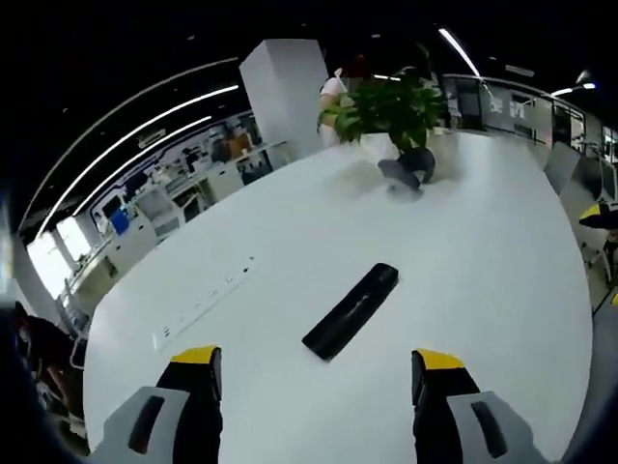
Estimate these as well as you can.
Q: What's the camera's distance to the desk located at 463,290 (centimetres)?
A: 21.5 cm
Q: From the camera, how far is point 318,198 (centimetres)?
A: 53.5 cm
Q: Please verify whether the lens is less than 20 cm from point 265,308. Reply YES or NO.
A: NO
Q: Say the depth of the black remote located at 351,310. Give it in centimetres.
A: 23.6 cm
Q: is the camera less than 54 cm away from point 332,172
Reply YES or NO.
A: NO
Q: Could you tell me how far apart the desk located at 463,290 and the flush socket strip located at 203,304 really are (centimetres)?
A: 42.1 cm
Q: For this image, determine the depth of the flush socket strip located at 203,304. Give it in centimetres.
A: 32.3 cm
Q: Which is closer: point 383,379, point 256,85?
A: Point 383,379
